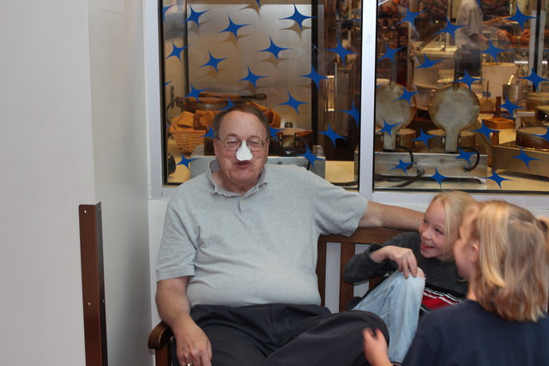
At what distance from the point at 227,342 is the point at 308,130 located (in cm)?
92

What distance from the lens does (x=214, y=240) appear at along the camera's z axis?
7.77ft

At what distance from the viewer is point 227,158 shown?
2.37m

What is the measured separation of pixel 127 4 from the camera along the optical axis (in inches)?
95.0

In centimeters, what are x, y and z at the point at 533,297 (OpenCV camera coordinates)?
(56, 24, 149)

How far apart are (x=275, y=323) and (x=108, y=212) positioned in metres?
0.65

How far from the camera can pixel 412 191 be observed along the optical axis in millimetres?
2658

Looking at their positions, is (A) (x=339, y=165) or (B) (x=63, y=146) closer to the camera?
(B) (x=63, y=146)

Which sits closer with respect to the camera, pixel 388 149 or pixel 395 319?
pixel 395 319

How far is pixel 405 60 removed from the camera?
101 inches

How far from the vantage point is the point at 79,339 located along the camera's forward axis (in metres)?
2.23

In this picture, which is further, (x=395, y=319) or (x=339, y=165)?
(x=339, y=165)

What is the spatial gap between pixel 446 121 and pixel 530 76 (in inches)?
13.4

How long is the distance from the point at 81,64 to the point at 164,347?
3.01 feet

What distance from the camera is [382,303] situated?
221 centimetres

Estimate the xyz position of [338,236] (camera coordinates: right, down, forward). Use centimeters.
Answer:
(24, 20, 257)

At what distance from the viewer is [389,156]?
267 cm

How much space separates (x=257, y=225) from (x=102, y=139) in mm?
602

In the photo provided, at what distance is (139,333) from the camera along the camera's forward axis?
104 inches

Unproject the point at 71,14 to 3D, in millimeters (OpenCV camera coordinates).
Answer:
(-595, -495, 2031)

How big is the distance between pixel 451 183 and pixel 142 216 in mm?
1194
